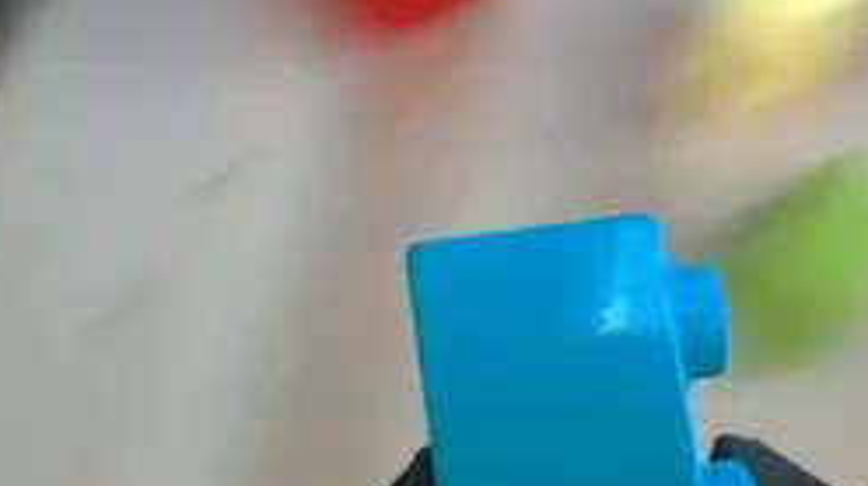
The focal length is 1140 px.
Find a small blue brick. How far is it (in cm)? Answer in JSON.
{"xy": [572, 435], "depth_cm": 8.5}
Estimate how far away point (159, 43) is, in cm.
23.0
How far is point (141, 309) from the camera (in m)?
0.21
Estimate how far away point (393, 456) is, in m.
0.21
